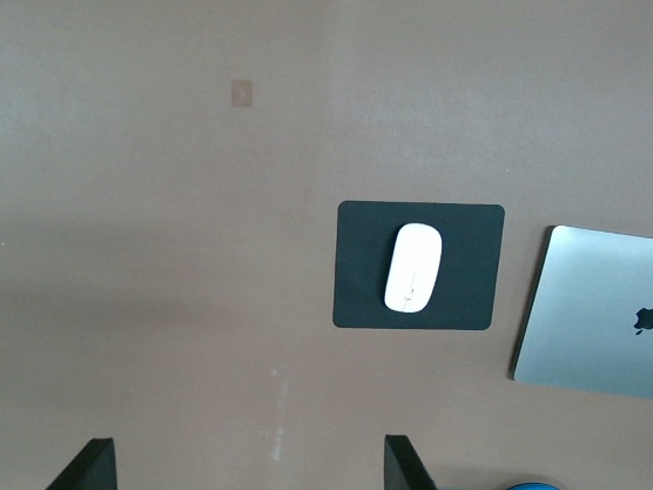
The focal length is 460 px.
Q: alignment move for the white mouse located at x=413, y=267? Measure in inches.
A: 6.8in right, 1.4in up
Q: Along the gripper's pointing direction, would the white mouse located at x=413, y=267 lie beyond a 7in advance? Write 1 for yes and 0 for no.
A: 1
